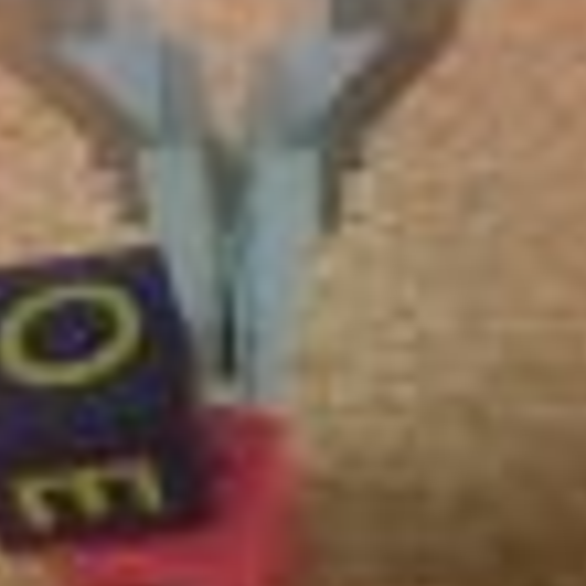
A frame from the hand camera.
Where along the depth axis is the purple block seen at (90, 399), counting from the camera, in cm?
Roughly 15.4 cm
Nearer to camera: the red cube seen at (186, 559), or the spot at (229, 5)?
The red cube seen at (186, 559)
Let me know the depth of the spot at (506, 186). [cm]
Roughly 27.9 cm
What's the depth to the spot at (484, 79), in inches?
Roughly 12.0 in
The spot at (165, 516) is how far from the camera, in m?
Roughly 0.172 m
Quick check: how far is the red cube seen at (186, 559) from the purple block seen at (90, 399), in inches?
Roughly 1.6 in
